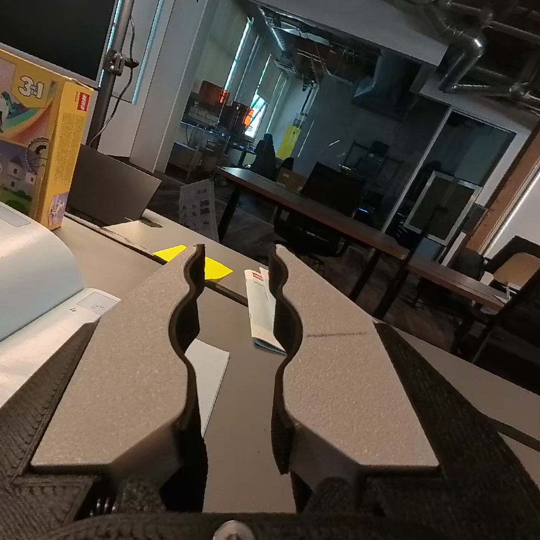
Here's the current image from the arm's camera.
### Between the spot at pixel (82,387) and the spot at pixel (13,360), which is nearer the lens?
spot at pixel (82,387)

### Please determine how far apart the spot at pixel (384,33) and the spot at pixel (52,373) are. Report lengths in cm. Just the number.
535.5

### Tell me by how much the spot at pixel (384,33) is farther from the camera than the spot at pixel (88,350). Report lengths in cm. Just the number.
444.9

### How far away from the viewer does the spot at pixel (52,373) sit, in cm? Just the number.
7.6

